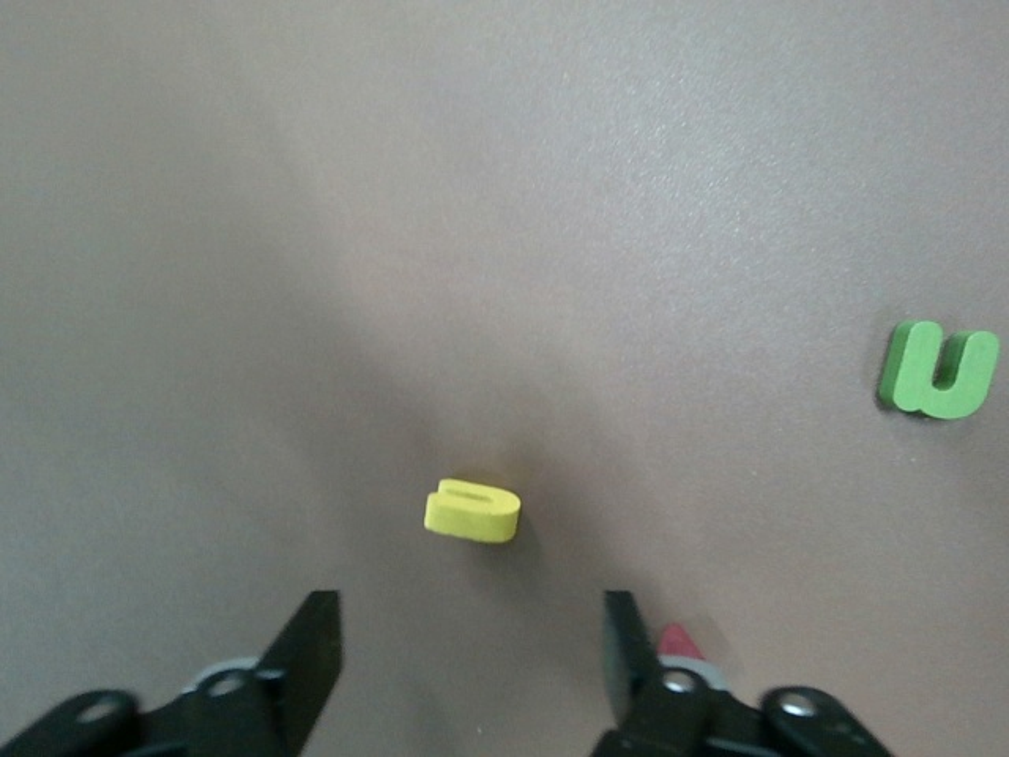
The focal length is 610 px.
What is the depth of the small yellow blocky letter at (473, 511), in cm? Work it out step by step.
True span ≈ 2.4 cm
Edges: (427, 502), (518, 520)
Span in the image = √((518 - 427)² + (520 - 502)²) = 93 px
Distance from the camera = focal length × true span / span in the image = 610 × 2.4 / 93 = 15.7 cm
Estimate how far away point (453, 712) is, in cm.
18.4
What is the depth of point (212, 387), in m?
0.181
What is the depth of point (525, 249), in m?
0.168
